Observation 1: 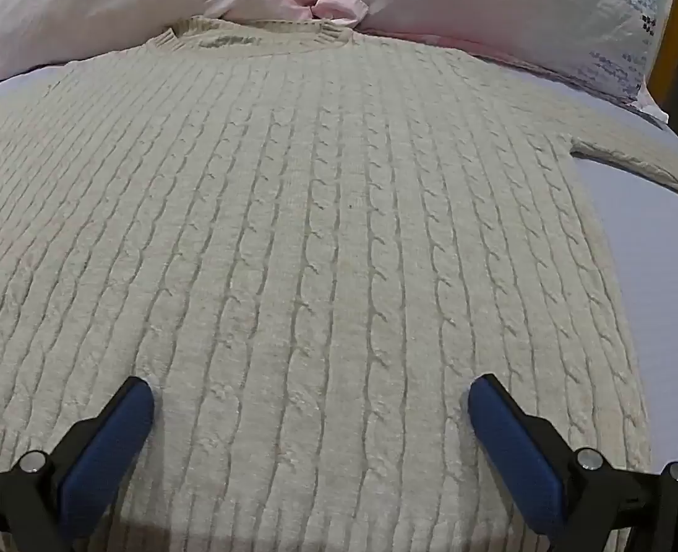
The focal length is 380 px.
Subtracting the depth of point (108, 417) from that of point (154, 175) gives 3 inches.
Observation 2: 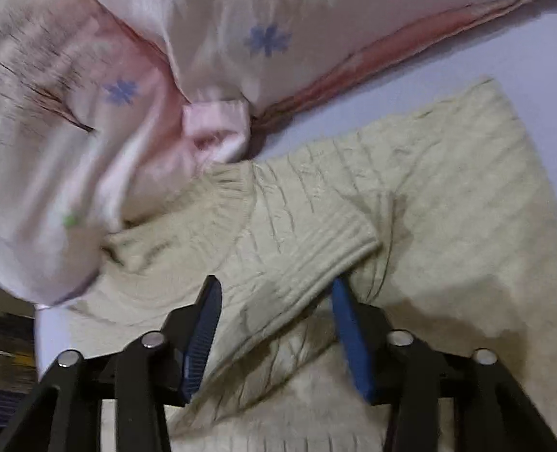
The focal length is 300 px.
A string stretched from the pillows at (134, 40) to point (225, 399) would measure 9 inches.
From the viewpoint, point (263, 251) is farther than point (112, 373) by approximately 4 inches.
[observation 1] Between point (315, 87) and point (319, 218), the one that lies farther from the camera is point (315, 87).
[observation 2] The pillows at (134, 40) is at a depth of 6 inches.
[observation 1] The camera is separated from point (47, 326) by 4 inches.
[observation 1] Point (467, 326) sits 5 inches from the camera.
